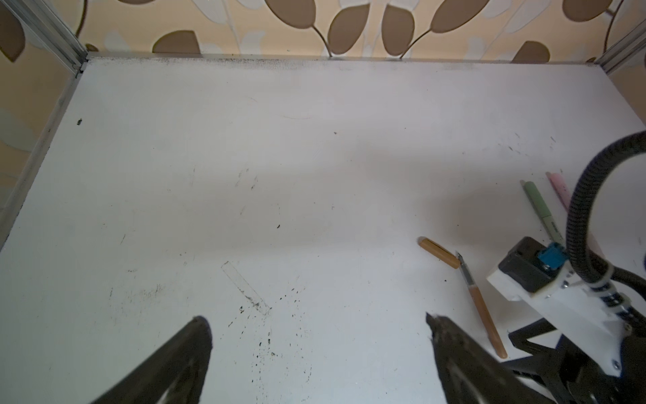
<question>My fingers vs the green pen: how far apart, left to right?
(A) right by 357 millimetres
(B) left by 357 millimetres</question>
<answer>A</answer>
<question>Along the gripper's pointing direction, would the green pen lie beyond a 170 millimetres advance?
(A) No
(B) Yes</question>
<answer>B</answer>
